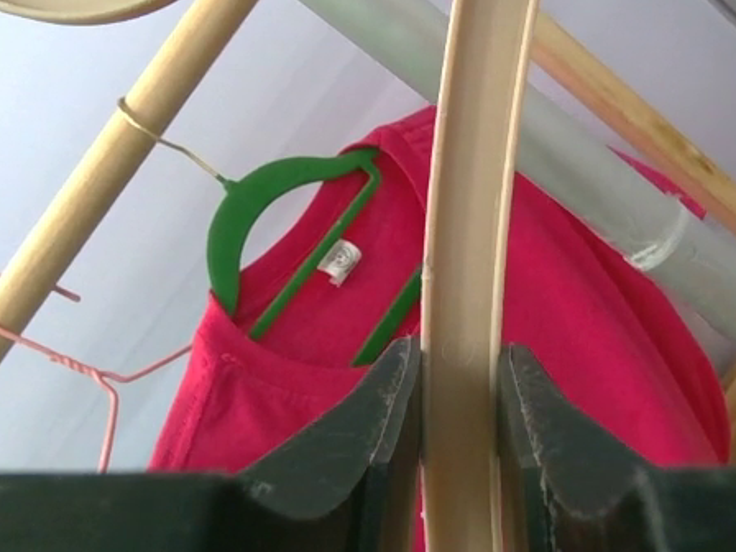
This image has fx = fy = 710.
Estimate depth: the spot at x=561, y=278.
48.8 centimeters.
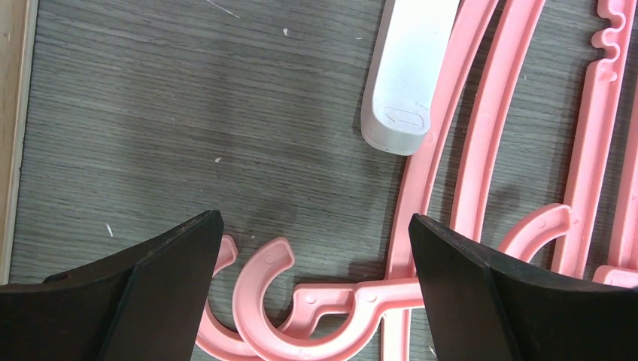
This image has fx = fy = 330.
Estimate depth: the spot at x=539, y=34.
16.8 centimeters.
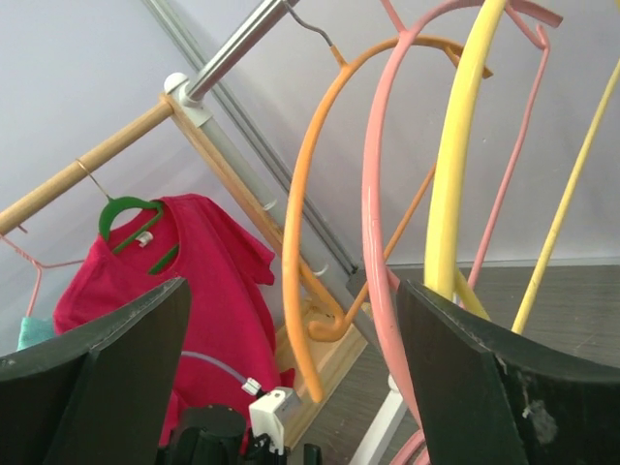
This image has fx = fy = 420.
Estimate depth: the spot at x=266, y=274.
91.4 centimeters.
